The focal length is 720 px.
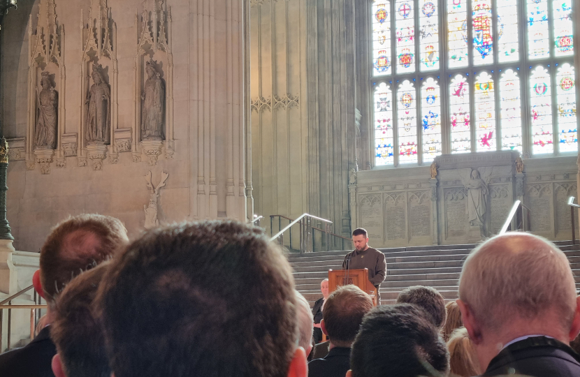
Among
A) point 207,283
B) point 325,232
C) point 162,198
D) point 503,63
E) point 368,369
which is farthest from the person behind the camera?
point 503,63

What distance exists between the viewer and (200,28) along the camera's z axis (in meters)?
11.4

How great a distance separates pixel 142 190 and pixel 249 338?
10.6 m

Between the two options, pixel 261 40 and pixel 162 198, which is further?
pixel 261 40

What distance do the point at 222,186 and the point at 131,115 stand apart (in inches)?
73.6

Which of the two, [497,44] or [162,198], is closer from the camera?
[162,198]

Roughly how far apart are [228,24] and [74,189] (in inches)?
146

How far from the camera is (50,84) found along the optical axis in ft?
39.4

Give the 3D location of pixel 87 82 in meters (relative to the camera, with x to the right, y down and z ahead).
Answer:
(-3.33, -1.76, 11.82)

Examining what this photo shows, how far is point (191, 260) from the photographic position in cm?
99

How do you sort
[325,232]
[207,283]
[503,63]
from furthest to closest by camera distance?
[503,63]
[325,232]
[207,283]

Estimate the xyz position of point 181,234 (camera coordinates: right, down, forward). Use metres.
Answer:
(-0.16, 0.07, 1.03)

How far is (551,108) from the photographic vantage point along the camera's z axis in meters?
19.5

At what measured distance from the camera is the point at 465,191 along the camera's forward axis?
17.9 metres

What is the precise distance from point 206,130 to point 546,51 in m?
12.3

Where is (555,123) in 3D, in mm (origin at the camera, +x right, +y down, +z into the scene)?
(7150, -1762, 19344)

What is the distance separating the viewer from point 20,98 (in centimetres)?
1220

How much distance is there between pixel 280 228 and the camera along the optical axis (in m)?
17.7

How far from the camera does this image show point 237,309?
98 cm

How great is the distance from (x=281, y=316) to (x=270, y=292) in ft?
0.14

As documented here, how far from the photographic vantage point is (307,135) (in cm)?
1816

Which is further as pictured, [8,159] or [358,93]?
[358,93]

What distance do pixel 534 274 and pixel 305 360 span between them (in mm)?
687
